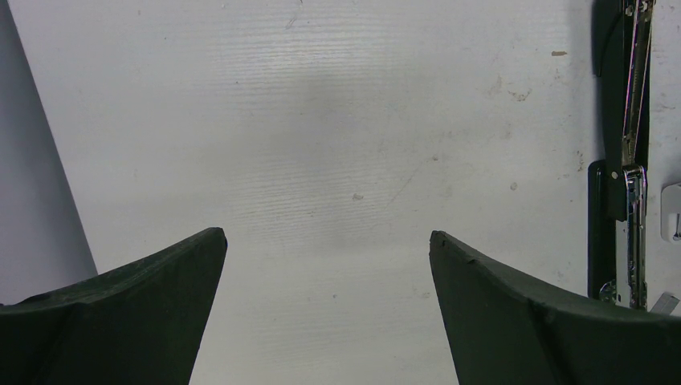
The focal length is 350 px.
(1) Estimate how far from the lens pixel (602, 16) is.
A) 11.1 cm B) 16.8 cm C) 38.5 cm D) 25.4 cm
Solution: D
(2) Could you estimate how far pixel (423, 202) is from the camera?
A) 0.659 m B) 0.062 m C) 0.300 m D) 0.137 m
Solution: C
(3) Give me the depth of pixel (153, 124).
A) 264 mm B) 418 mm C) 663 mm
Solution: A
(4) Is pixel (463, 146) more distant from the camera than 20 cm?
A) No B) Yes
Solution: B
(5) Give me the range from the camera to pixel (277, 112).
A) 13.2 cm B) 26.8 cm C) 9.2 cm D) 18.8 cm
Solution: B
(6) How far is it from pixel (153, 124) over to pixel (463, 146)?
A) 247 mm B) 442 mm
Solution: A
